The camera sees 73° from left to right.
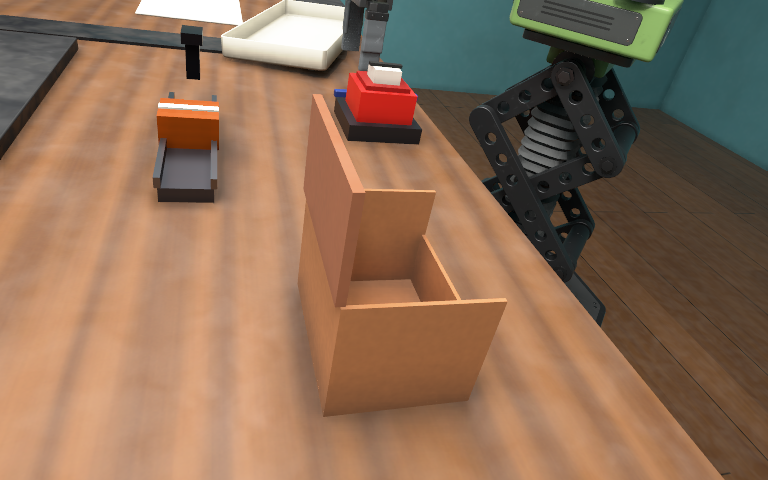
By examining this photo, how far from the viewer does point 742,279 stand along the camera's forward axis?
6.723ft

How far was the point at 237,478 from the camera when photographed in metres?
0.28

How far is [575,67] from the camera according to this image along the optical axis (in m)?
0.91

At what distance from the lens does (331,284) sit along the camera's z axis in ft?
0.93

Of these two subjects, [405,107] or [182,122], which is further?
[405,107]

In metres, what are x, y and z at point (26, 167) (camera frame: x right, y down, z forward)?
(-0.342, -0.069, 0.497)

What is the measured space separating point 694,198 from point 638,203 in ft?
1.34

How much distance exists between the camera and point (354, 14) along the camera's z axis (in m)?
0.81

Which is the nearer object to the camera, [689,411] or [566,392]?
[566,392]

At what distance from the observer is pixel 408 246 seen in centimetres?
42.8

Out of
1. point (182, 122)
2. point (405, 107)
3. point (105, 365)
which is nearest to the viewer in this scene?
point (105, 365)

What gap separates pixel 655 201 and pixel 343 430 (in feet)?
8.56

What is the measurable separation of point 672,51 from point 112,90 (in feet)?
13.28

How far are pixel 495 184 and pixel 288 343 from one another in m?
1.04

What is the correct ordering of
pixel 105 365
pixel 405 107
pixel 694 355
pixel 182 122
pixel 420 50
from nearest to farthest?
1. pixel 105 365
2. pixel 182 122
3. pixel 405 107
4. pixel 694 355
5. pixel 420 50

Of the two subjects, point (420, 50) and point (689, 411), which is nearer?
point (689, 411)

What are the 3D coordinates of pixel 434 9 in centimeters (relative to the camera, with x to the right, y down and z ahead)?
(30.3, -138.4, 311.6)

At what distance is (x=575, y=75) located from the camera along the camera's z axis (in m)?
0.91

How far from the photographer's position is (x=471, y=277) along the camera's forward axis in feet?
1.55

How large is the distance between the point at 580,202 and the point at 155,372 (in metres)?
1.11

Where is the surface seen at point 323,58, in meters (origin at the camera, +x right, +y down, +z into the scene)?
(-0.099, -0.296, 0.845)

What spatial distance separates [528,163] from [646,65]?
10.706 feet

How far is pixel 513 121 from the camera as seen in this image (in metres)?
3.16
